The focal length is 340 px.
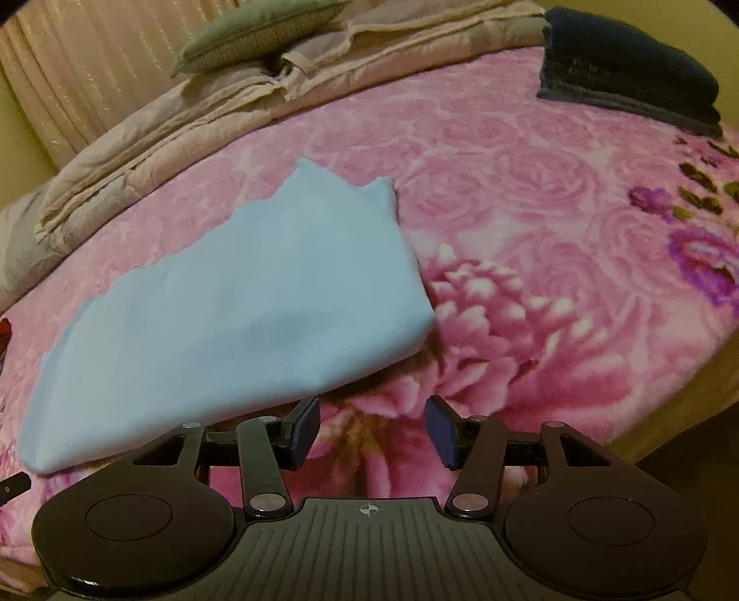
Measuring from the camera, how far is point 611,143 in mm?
291

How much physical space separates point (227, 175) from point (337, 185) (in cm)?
32.2

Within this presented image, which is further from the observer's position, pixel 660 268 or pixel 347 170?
pixel 347 170

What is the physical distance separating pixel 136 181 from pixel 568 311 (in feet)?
2.691

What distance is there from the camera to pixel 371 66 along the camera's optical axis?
57.7 centimetres

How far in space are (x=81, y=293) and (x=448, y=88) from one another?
75.8cm

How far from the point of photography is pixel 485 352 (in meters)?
0.183

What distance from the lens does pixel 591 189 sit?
24.7cm

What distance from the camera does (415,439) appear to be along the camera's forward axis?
17.2cm

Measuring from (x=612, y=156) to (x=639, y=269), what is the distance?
0.190 metres

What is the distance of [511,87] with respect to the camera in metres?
0.460

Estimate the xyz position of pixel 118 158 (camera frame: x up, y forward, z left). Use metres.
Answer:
(0.370, 0.572, 0.572)

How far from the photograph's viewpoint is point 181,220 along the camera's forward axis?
0.471 metres

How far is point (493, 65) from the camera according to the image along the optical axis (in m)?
0.553

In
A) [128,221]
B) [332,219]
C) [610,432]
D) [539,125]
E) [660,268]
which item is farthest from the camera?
[128,221]

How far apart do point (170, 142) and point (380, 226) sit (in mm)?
627

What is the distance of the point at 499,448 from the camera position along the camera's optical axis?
0.253 ft

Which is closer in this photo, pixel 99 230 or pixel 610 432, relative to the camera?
pixel 610 432

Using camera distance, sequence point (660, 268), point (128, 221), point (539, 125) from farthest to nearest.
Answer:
point (128, 221) > point (539, 125) > point (660, 268)

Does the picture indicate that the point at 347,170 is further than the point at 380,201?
Yes

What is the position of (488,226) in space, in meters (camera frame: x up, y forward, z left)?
(0.074, 0.255, -0.096)

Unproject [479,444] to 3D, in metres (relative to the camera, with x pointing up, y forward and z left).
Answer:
(-0.031, 0.080, -0.028)

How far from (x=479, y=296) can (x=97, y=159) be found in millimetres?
872
